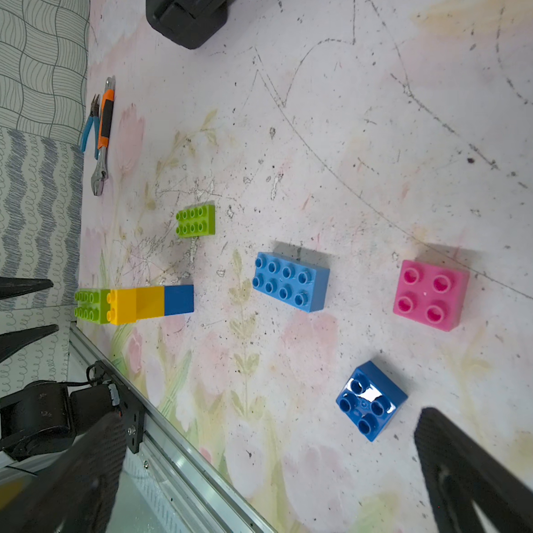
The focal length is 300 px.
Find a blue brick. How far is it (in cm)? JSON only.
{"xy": [371, 399], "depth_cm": 19.7}
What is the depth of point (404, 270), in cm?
18.0
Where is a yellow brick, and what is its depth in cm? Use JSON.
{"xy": [121, 297], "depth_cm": 29.8}
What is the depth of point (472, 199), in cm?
17.6
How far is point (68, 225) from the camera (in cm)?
71.3
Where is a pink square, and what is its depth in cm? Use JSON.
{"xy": [432, 288], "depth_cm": 17.3}
